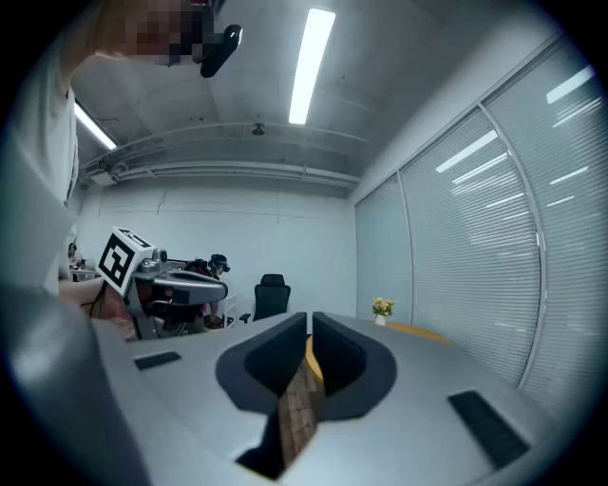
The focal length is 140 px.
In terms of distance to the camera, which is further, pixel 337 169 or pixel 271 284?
pixel 337 169

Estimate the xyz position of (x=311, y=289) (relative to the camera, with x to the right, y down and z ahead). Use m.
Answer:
(0.035, 0.795, 2.348)

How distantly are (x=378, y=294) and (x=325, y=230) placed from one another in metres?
1.406

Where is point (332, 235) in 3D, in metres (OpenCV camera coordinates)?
(0.420, -0.113, 2.591)

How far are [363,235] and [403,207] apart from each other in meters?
0.879

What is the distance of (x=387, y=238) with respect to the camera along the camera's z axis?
5.499ft

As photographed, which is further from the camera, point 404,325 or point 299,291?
point 299,291

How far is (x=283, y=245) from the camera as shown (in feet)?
7.940

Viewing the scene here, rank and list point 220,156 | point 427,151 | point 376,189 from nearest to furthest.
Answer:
point 427,151 < point 376,189 < point 220,156

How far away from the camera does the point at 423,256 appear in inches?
44.98

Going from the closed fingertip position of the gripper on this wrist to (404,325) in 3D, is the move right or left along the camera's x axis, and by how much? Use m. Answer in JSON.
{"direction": "right", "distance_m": 0.880}

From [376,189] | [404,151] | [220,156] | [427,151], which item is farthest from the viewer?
[220,156]

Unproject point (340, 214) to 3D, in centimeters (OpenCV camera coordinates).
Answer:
(61.0, -52.5, 270.8)

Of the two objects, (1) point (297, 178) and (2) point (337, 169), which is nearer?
(1) point (297, 178)

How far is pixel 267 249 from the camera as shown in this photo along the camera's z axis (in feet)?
7.746

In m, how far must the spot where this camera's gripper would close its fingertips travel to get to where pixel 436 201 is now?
1.512

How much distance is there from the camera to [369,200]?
2104mm

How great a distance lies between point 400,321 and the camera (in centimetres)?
129.2

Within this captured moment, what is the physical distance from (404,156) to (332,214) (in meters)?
1.573

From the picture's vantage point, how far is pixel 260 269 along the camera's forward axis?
2281 millimetres

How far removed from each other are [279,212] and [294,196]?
0.441m

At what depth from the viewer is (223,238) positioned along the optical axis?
7.418 ft

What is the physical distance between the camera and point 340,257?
2525 mm

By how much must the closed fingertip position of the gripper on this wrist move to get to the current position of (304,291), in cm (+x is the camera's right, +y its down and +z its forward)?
(-7.0, 78.5, 221.9)

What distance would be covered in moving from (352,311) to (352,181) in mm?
2336

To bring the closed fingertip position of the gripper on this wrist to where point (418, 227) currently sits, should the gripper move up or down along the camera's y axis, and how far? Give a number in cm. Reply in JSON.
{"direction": "up", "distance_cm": 19.9}

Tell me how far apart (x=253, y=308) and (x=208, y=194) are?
7.448ft
